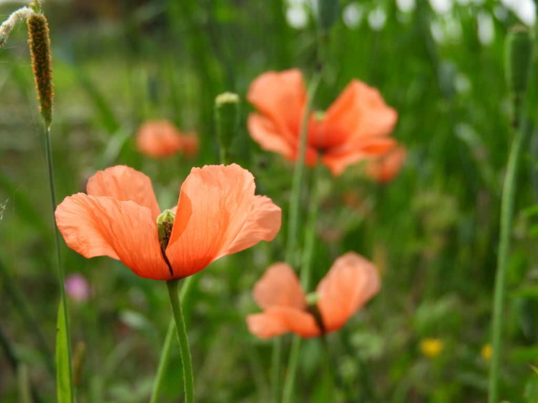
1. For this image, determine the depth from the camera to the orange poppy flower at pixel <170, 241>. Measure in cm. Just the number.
17.5
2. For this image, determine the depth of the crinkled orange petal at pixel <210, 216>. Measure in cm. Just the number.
17.5
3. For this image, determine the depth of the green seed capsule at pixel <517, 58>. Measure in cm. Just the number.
22.0
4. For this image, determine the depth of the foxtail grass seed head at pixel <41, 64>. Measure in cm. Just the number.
16.1
